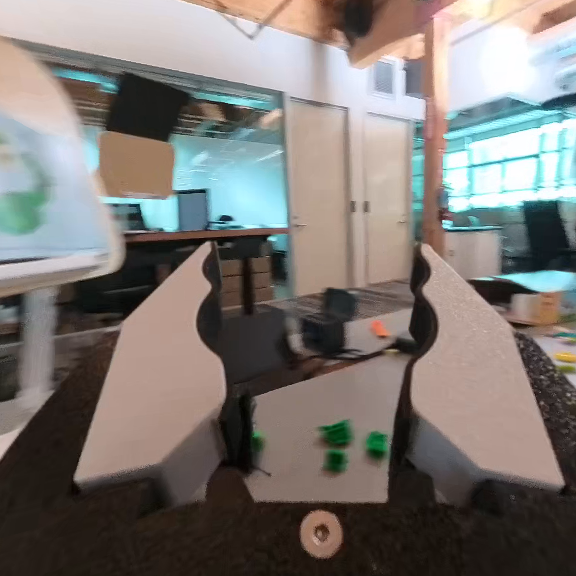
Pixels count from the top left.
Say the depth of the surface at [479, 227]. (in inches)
About 173.6 inches.
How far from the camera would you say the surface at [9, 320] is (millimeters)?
About 3332 millimeters.
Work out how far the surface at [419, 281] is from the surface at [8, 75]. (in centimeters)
About 42.8 centimeters.
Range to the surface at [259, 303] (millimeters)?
About 4377 millimeters.
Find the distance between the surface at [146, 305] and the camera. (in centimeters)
About 10.2 centimeters.
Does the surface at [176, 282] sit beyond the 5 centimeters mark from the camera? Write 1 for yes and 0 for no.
1
